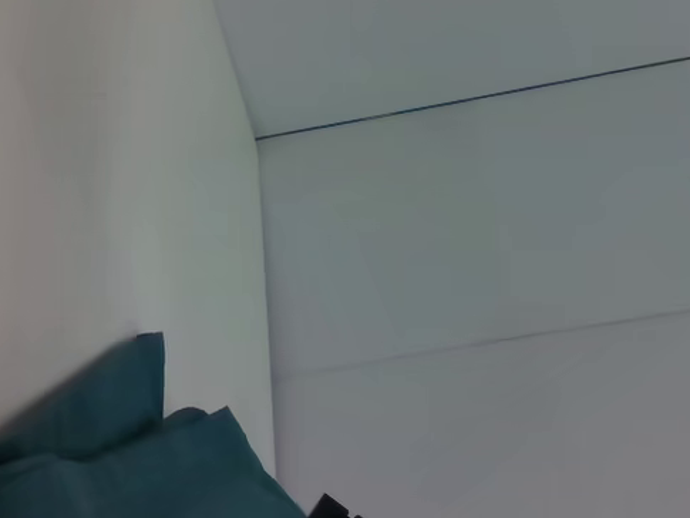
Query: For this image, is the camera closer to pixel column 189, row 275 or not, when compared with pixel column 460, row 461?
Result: yes
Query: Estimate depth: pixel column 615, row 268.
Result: approximately 1020 mm
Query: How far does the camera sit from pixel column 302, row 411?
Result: approximately 980 mm
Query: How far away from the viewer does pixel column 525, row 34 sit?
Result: approximately 1111 mm
